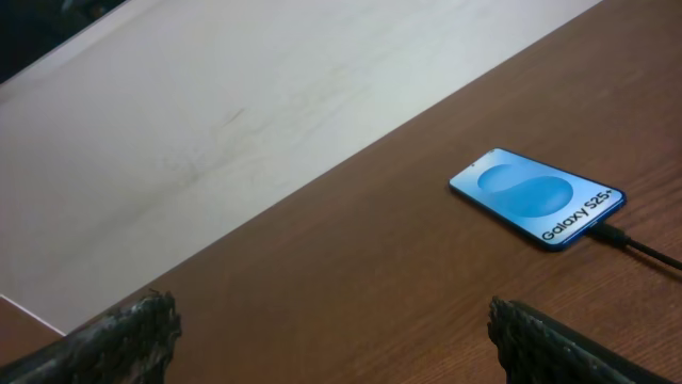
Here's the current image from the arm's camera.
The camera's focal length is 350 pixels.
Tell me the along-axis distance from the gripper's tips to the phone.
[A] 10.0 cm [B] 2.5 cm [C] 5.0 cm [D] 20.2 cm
D
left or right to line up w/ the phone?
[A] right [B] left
A
